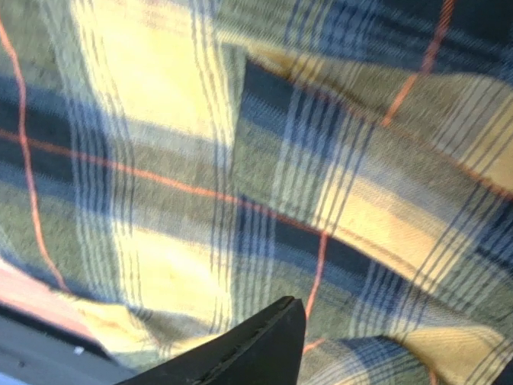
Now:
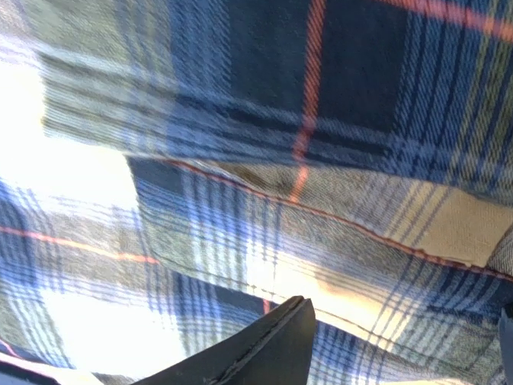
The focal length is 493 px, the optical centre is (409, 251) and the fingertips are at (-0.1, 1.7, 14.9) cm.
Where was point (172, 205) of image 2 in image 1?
[272, 123]
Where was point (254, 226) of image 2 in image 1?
[343, 147]
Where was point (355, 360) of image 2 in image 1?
[399, 303]
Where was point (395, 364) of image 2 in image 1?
[436, 308]
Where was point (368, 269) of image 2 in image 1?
[435, 196]
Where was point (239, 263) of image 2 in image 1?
[314, 189]
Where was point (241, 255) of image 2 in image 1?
[319, 179]
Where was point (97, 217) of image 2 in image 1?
[181, 148]
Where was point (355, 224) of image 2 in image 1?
[436, 148]
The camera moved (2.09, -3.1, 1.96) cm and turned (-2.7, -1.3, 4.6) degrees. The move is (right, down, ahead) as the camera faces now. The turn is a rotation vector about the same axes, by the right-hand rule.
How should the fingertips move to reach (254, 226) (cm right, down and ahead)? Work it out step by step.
In image 1: (343, 147)
Lens distortion: small
Without the rotation = (343, 147) rotated by (2.7, 1.3, -4.6) degrees = (345, 128)
Parallax in y = 128 - 226 = -98 px
Pixels from centre = 128 - 251 = -123 px
Depth = (focal length · move down - pixels from centre · move ahead) / parallax = (493 · (-3.1) - (-123) · 1.96) / (-98) = (-1528.3 - (-241.08)) / (-98) = -1287.22 / (-98) = 13.1 cm
Right of the camera = (x - centre x) · depth / focal length = (254 - 409) · 13.1 / 493 = -4.1 cm
Down from the camera = (y - centre y) · depth / focal length = (226 - 251) · 13.1 / 493 = -0.7 cm
From the fingertips = (right, down, depth) - fingertips = (-4.1, -0.7, 13.1) - (-0.1, 1.7, 14.9) = (-4.0, -2.4, -1.8) cm
Between the fingers? no
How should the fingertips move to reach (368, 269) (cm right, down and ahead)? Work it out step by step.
In image 1: (435, 196)
Lens distortion: small
Without the rotation = (435, 196) rotated by (2.7, 1.3, -4.6) degrees = (441, 170)
Parallax in y = 170 - 269 = -99 px
Pixels from centre = 170 - 251 = -81 px
Depth = (focal length · move down - pixels from centre · move ahead) / parallax = (493 · (-3.1) - (-81) · 1.96) / (-99) = (-1528.3 - (-158.76)) / (-99) = -1369.54 / (-99) = 13.8 cm
Right of the camera = (x - centre x) · depth / focal length = (368 - 409) · 13.8 / 493 = -1.1 cm
Down from the camera = (y - centre y) · depth / focal length = (269 - 251) · 13.8 / 493 = 0.5 cm
From the fingertips = (right, down, depth) - fingertips = (-1.1, 0.5, 13.8) - (-0.1, 1.7, 14.9) = (-1.0, -1.2, -1.1) cm
Between the fingers? maybe
